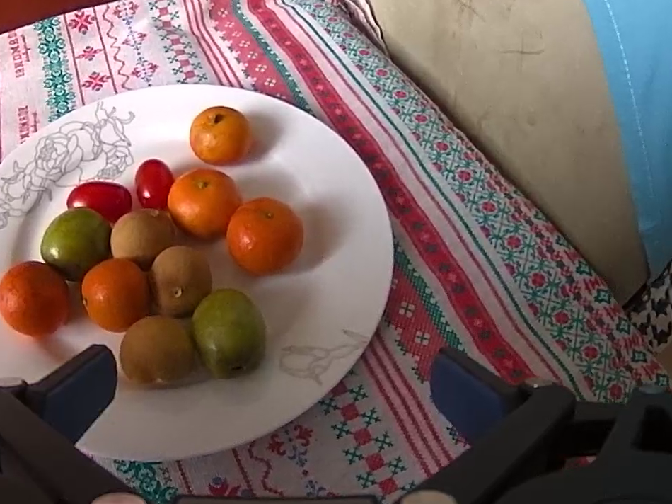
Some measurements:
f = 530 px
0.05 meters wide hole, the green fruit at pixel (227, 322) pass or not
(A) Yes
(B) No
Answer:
A
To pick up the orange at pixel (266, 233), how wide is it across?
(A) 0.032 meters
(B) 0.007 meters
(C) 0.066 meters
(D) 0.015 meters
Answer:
A
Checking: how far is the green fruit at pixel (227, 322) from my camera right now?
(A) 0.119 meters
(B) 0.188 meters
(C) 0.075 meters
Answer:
B
